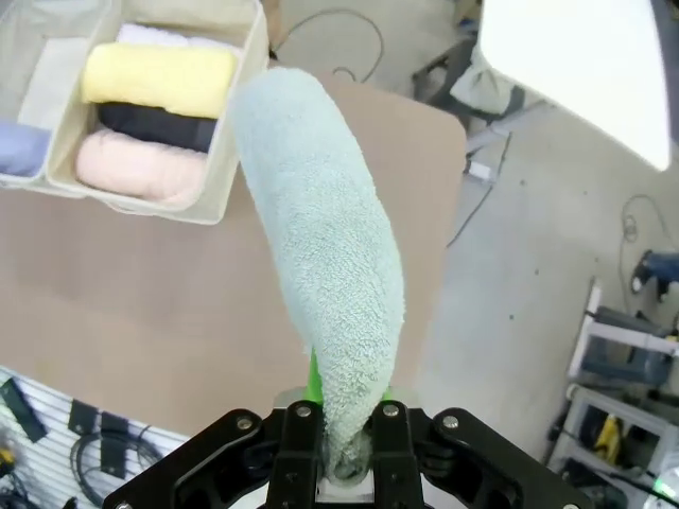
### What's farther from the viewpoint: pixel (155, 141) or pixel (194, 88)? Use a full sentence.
Depth comparison of pixel (155, 141) and pixel (194, 88): the farther is pixel (155, 141).

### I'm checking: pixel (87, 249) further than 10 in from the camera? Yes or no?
yes

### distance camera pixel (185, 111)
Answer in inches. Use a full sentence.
The distance from the camera to pixel (185, 111) is 16.4 in.

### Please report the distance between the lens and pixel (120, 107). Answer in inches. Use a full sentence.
From the viewpoint of this photo, pixel (120, 107) is 17.1 in away.

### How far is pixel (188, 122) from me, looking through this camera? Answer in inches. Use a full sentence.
Seen from the camera, pixel (188, 122) lies at a depth of 17.5 in.

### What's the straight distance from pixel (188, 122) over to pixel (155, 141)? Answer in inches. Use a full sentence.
The straight-line distance between pixel (188, 122) and pixel (155, 141) is 2.2 in.

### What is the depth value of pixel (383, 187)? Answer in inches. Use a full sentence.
The camera sees pixel (383, 187) at a depth of 22.1 in.

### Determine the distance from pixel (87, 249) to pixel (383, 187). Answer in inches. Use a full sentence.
The 3D distance between pixel (87, 249) and pixel (383, 187) comes to 18.1 in.

